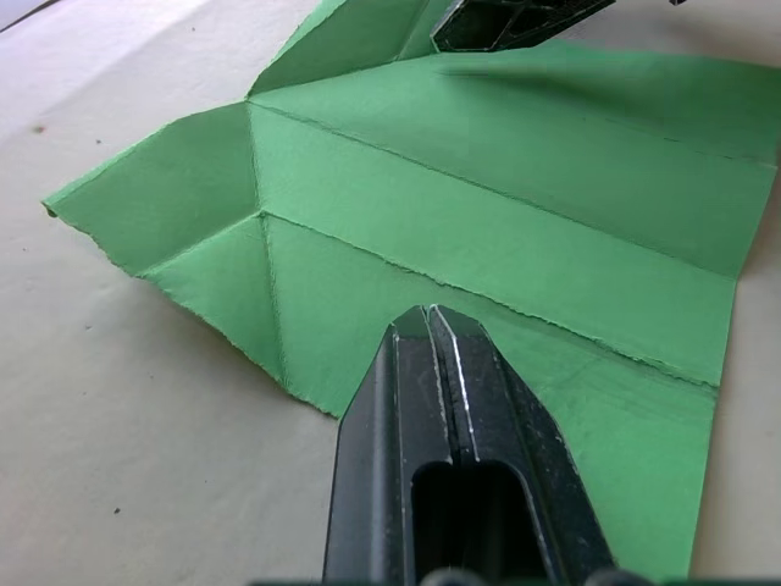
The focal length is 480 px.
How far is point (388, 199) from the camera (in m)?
0.12
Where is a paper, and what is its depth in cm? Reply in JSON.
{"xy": [568, 194], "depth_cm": 12.2}
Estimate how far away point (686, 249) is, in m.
0.12
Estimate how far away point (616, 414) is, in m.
0.09
